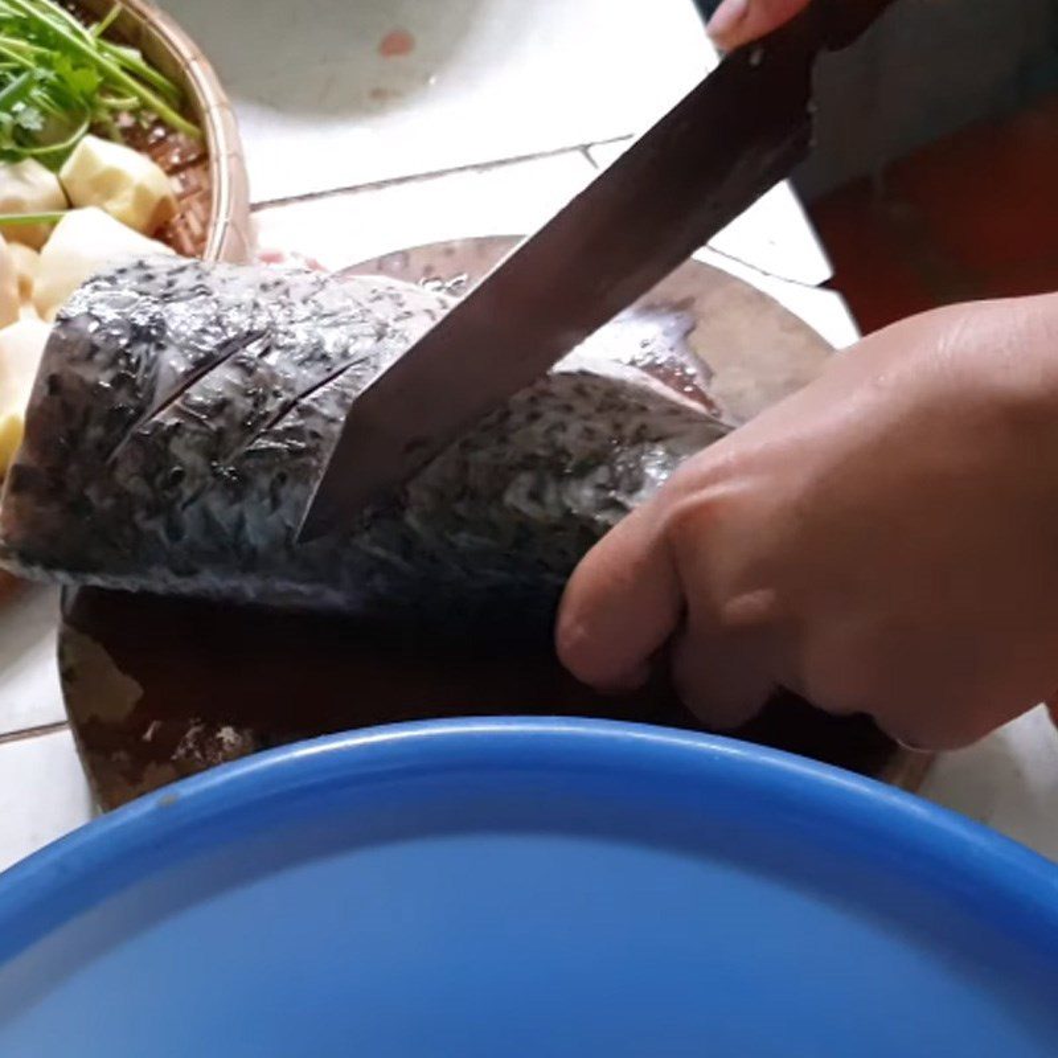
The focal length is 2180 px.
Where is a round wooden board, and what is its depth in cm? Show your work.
Pixel: (404, 675)
Edge pixels: (80, 747), (827, 351)
Size in the image = √((827 - 80)² + (747 - 351)²) = 845 px
Physical size ≈ 30.0 cm
Distance = focal length · physical size / size in the image = 2180 · 30.0 / 845 = 77.4 cm
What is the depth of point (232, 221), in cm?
88.9
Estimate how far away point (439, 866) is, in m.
0.62
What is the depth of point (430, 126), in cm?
102.5
